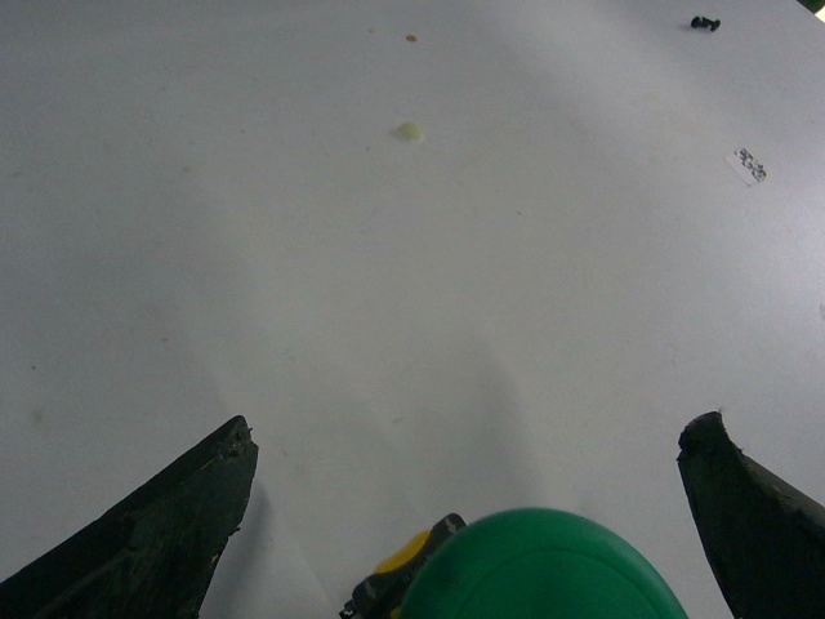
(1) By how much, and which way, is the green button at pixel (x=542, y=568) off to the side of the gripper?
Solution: 0.3 inches right
